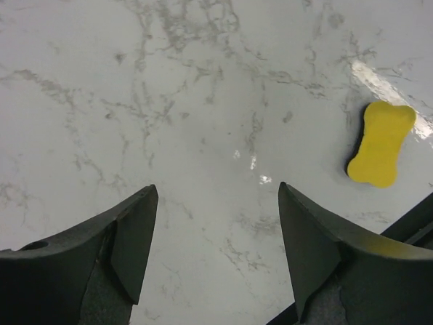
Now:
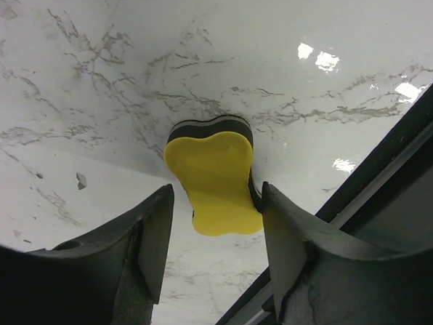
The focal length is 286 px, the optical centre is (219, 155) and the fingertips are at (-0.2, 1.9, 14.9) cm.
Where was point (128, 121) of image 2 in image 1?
[345, 92]
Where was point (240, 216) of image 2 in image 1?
[381, 170]
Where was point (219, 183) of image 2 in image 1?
[387, 136]
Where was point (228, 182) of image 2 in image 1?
[391, 138]
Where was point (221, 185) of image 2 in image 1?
[387, 138]
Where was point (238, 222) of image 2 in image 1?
[377, 176]
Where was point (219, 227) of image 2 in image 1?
[363, 175]
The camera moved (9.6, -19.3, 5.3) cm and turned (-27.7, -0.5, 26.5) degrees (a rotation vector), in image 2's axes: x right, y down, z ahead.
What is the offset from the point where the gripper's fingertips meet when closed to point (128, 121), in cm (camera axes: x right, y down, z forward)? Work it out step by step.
Same point in image 1: (345, 92)
Lens distortion: small
With the camera's turn undone = (345, 92) rotated by (27.7, 0.5, -26.5) degrees = (297, -159)
Shift in y = -159 - 121 = -280 px
Pixels from centre = -159 - 155 = -314 px
Depth = (focal length * move down - pixels from centre * move ahead) / shift = (286 * (-19.3) - (-314) * 5.3) / (-280) = (-5519.8 - (-1664.2)) / (-280) = -3855.6 / (-280) = 13.8 cm
Right of the camera = (x - centre x) * depth / focal length = (128 - 219) * 13.8 / 286 = -4.4 cm
Down from the camera = (y - centre y) * depth / focal length = (121 - 155) * 13.8 / 286 = -1.6 cm
Offset = (right, down, depth) - fingertips = (-4.4, -1.6, 13.8) - (-0.2, 1.9, 14.9) = (-4.2, -3.5, -1.1) cm
Between the fingers? no
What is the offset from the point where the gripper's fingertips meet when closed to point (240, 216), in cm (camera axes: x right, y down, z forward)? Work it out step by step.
Same point in image 1: (381, 170)
Lens distortion: small
With the camera's turn undone = (381, 170) rotated by (27.7, 0.5, -26.5) degrees = (365, -65)
Shift in y = -65 - 216 = -281 px
Pixels from centre = -65 - 155 = -220 px
Depth = (focal length * move down - pixels from centre * move ahead) / shift = (286 * (-19.3) - (-220) * 5.3) / (-281) = (-5519.8 - (-1166)) / (-281) = -4353.8 / (-281) = 15.5 cm
Right of the camera = (x - centre x) * depth / focal length = (240 - 219) * 15.5 / 286 = 1.1 cm
Down from the camera = (y - centre y) * depth / focal length = (216 - 155) * 15.5 / 286 = 3.3 cm
Offset = (right, down, depth) - fingertips = (1.1, 3.3, 15.5) - (-0.2, 1.9, 14.9) = (1.3, 1.4, 0.6) cm
Between the fingers? maybe
